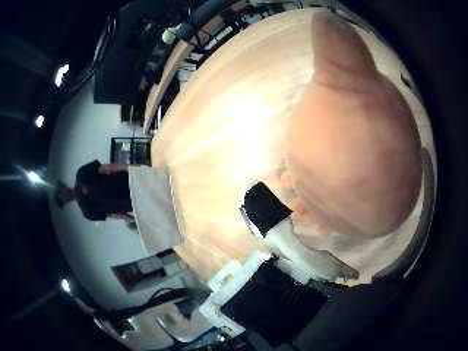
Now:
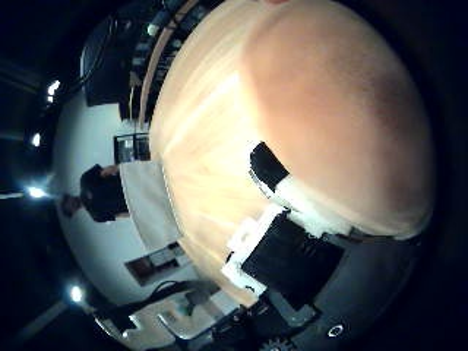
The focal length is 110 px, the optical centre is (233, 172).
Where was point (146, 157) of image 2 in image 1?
[145, 162]
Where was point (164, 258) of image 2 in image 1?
[152, 266]
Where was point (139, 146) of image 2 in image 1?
[136, 150]
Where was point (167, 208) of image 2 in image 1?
[171, 215]
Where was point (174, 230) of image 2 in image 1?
[176, 236]
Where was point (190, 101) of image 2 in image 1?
[214, 123]
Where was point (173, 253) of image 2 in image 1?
[161, 262]
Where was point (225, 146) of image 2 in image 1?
[246, 164]
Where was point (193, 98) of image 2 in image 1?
[217, 122]
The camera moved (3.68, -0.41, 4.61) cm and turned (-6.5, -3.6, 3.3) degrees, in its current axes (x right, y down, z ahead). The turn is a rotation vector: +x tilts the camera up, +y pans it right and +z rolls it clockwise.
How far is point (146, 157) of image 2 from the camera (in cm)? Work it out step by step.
Same point in image 1: (145, 162)
Lens distortion: too large to triangulate
Depth by eye ≈ 212.2 cm
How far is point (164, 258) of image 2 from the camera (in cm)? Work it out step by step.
Same point in image 1: (152, 266)
Lens distortion: too large to triangulate
Depth by eye ≈ 201.6 cm
